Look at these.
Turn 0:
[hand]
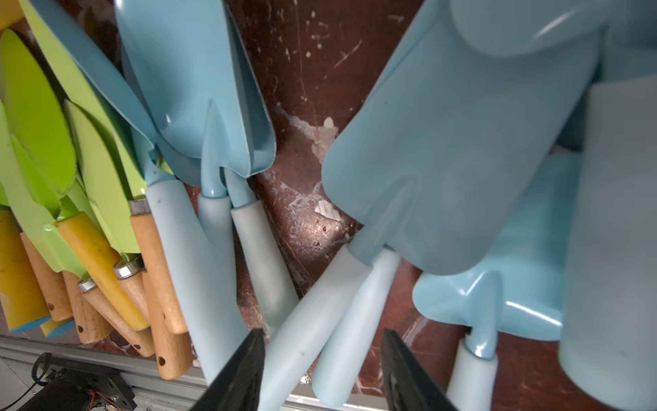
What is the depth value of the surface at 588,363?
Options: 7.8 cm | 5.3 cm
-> 7.8 cm
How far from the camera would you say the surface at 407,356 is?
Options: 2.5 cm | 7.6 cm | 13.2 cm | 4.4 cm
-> 7.6 cm
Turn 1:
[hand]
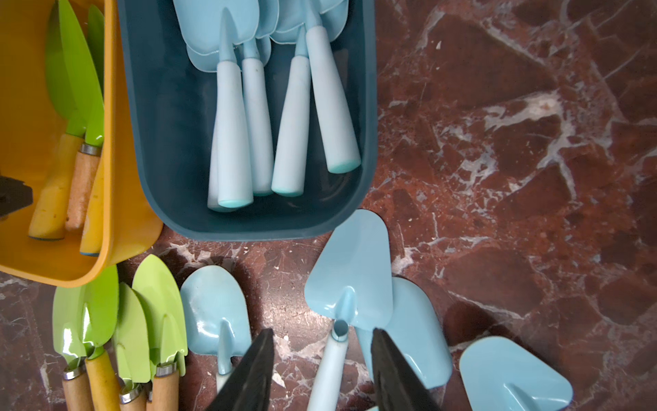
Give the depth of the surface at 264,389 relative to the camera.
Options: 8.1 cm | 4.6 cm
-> 8.1 cm
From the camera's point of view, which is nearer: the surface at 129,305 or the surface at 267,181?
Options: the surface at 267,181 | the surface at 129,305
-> the surface at 267,181
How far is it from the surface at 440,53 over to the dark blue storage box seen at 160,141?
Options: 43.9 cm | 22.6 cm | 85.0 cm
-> 22.6 cm
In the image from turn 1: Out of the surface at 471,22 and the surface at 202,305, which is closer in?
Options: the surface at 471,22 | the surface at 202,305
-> the surface at 471,22
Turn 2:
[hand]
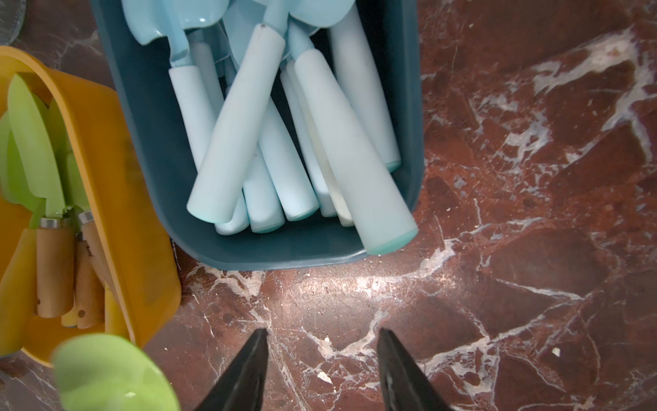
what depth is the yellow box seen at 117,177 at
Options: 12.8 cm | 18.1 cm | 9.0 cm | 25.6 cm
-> 18.1 cm
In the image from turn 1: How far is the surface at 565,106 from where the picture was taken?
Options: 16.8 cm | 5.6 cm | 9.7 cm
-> 16.8 cm
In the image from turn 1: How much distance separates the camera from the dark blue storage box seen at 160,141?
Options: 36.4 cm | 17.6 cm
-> 17.6 cm
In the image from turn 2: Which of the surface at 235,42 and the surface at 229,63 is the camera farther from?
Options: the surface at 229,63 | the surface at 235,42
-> the surface at 229,63
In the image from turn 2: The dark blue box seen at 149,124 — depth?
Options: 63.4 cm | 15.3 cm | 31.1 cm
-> 15.3 cm
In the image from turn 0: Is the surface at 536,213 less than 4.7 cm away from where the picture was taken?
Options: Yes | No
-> No
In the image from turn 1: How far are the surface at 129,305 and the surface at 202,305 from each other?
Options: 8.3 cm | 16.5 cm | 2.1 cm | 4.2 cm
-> 8.3 cm
